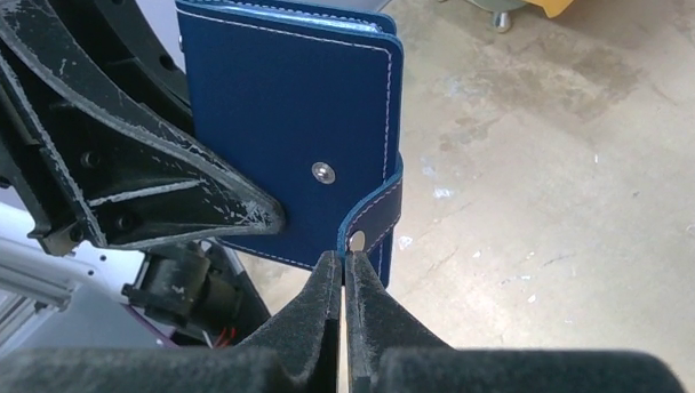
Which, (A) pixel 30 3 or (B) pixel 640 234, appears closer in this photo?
(A) pixel 30 3

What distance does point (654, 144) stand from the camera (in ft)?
1.547

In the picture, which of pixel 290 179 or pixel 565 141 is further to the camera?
pixel 565 141

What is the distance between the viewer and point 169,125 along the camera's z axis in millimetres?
187

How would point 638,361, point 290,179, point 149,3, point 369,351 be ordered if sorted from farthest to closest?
point 149,3
point 290,179
point 369,351
point 638,361

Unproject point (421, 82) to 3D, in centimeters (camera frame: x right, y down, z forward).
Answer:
(9.7, -14.9, 65.7)

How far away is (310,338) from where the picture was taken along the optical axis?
8.2cm

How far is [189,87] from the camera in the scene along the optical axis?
17.4 centimetres

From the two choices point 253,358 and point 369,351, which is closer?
point 253,358

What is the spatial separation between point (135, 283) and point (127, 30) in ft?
1.194

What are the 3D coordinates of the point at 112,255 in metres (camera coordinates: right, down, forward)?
(-0.238, 0.060, 0.501)

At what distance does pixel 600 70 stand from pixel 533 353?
585mm

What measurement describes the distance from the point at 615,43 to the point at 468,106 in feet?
0.557

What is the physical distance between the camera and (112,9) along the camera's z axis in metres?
0.197

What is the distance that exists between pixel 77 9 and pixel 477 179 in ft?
1.434

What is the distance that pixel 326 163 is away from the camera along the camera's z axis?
6.69 inches

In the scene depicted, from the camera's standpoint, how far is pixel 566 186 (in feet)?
1.622

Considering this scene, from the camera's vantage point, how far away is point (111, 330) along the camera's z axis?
727 millimetres

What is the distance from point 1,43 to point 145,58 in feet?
0.160

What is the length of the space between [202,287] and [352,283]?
18.81 inches

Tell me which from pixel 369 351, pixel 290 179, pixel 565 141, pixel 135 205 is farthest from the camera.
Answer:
pixel 565 141

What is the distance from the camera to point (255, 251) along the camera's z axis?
0.210m

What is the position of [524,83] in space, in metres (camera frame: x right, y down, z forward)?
(0.205, -0.130, 0.577)
